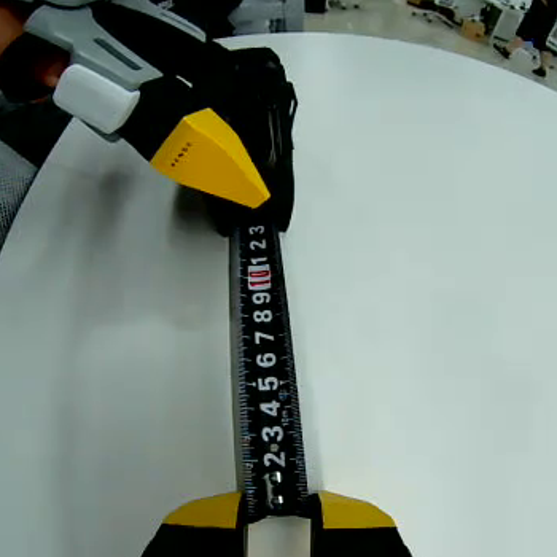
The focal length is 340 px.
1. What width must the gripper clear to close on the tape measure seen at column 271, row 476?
0.9 inches
